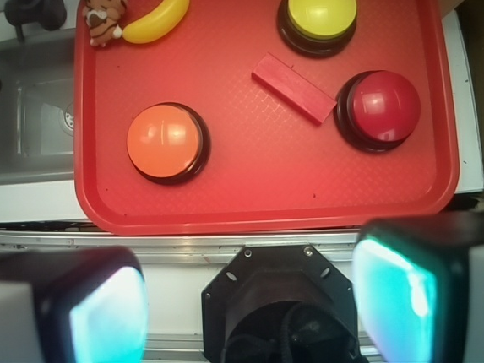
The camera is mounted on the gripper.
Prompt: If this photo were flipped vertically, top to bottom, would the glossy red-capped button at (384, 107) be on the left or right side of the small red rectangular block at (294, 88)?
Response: right

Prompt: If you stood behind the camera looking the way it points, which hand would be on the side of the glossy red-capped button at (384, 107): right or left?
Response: right

